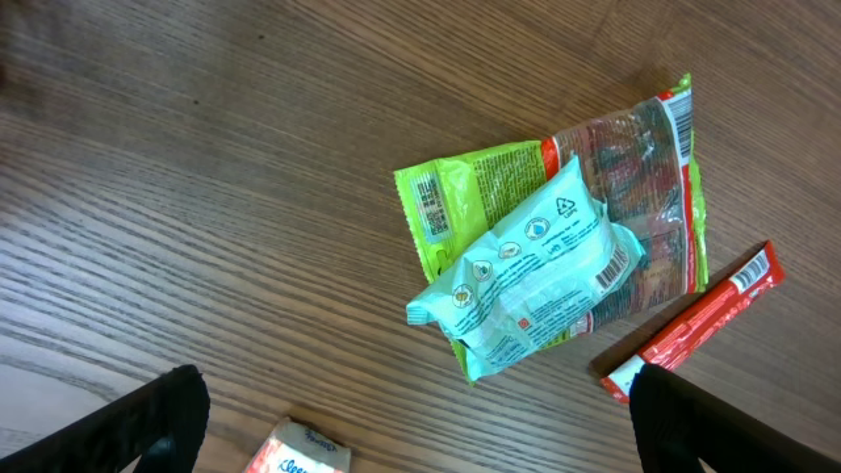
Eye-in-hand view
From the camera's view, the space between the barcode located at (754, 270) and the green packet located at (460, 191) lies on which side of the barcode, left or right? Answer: left
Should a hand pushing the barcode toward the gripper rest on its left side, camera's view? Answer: no
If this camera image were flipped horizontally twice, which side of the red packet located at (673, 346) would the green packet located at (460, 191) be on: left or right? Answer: left
